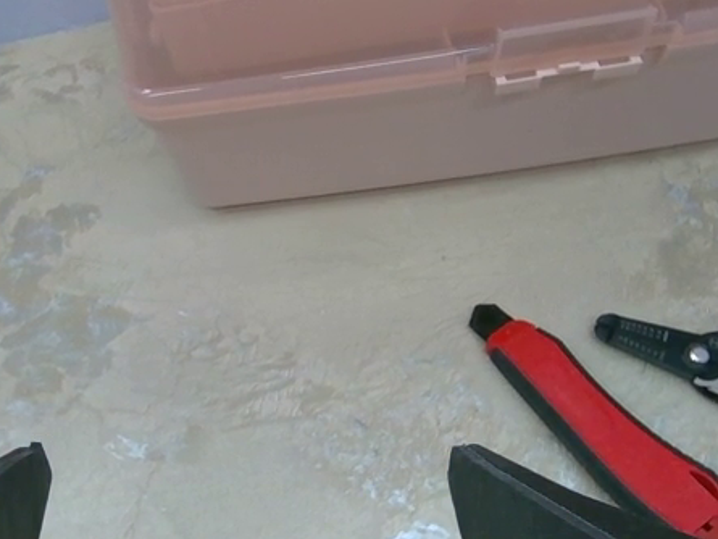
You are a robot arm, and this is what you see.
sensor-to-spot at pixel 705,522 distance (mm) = 328
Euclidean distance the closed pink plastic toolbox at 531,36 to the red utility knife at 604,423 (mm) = 184
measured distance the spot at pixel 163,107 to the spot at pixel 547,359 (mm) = 229
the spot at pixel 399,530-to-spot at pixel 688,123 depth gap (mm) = 77
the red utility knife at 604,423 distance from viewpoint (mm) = 352
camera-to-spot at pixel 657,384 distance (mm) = 382
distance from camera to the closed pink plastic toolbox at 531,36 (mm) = 331
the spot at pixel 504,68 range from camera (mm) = 343
